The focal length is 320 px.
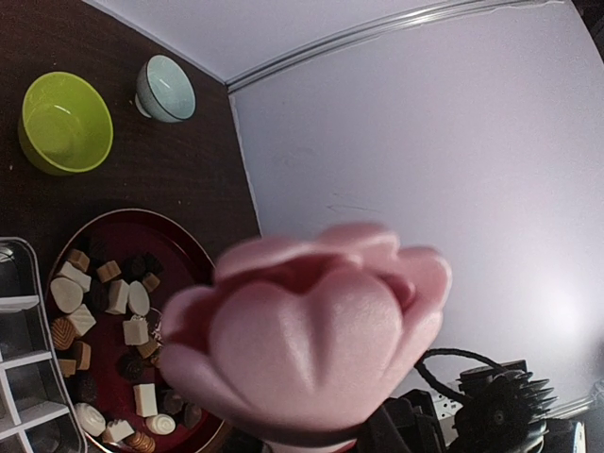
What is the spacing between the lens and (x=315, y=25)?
616 mm

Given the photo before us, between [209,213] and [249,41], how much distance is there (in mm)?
405

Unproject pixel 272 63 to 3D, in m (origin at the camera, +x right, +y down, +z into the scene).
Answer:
(-0.095, -0.430, 0.714)

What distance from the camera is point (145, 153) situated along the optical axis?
1.331ft

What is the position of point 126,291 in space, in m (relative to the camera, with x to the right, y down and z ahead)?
(-0.197, 0.060, 0.300)

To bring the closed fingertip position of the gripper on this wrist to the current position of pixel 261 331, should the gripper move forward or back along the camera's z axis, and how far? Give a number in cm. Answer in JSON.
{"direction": "back", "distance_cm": 2.6}

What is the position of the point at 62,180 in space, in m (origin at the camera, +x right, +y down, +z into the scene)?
(-0.266, -0.059, 0.267)

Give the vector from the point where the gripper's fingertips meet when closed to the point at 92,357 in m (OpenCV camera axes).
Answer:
(-0.217, 0.068, 0.157)

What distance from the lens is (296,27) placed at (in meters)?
0.607

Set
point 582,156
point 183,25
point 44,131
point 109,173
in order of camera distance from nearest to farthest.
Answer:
1. point 44,131
2. point 109,173
3. point 183,25
4. point 582,156

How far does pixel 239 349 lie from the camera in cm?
6.7

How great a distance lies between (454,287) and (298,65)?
0.645m

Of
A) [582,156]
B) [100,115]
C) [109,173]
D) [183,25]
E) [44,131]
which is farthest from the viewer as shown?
[582,156]

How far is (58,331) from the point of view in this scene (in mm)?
210

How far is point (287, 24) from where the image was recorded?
23.00 inches

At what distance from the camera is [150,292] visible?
1.158 feet

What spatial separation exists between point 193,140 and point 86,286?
361 millimetres

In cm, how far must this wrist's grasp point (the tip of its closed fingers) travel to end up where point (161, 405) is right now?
29.6

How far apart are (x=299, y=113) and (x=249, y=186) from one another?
0.214 metres

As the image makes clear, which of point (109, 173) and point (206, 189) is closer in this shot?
point (109, 173)

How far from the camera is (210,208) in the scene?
0.536m

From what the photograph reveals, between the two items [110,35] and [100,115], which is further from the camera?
[110,35]

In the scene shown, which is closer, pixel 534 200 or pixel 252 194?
pixel 534 200

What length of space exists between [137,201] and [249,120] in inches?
18.37

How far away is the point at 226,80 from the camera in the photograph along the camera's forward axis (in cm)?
73.5

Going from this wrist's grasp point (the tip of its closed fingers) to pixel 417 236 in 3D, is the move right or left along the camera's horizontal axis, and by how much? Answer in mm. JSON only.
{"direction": "right", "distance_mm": 231}

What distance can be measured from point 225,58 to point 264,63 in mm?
113
